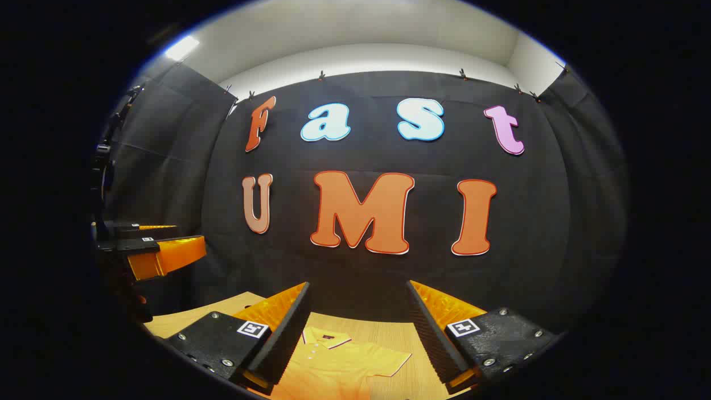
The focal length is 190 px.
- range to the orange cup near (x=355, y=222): not in the image
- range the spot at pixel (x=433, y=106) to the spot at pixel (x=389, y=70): 0.343 m
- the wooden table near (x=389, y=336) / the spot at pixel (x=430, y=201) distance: 0.590 m
